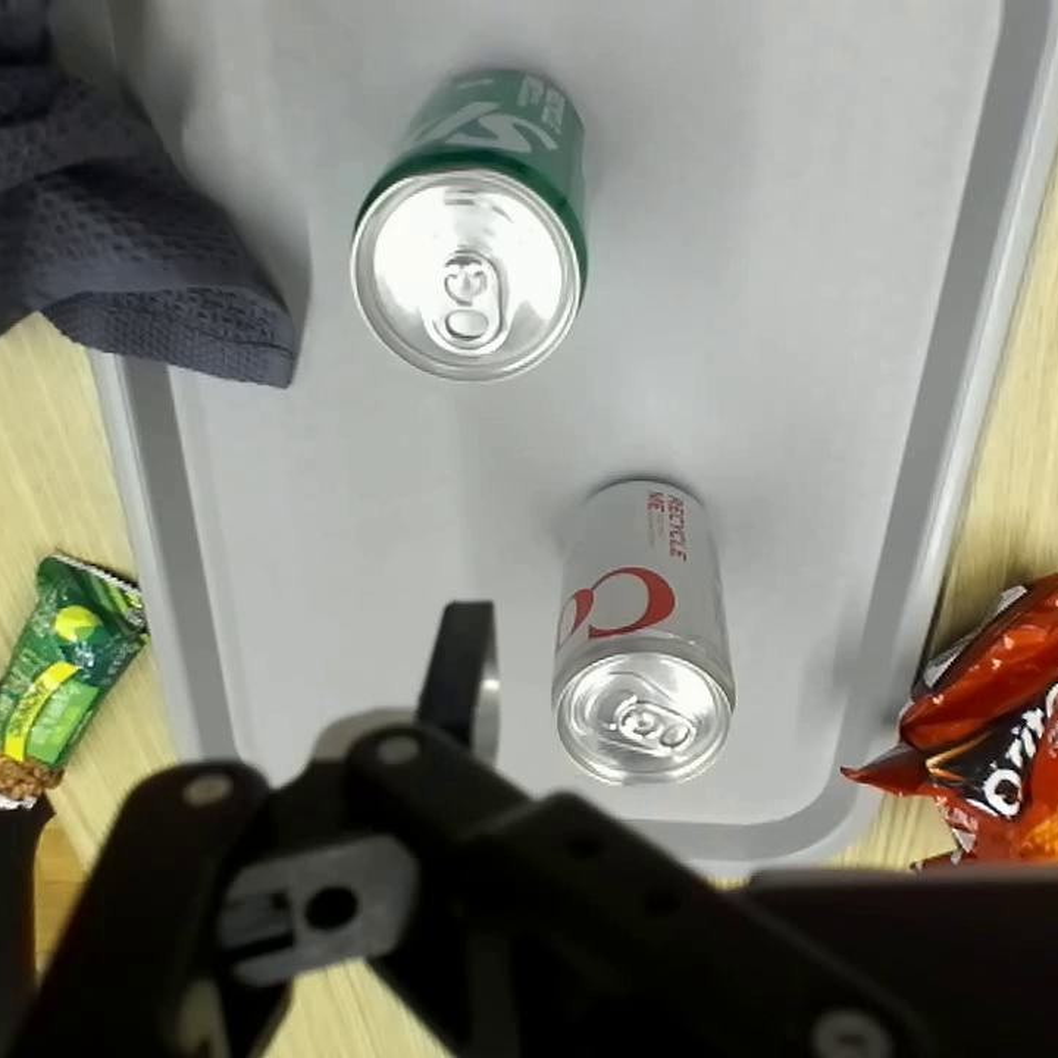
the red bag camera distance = 379 millimeters
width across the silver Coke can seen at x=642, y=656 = 52 millimeters
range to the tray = 336 millimeters
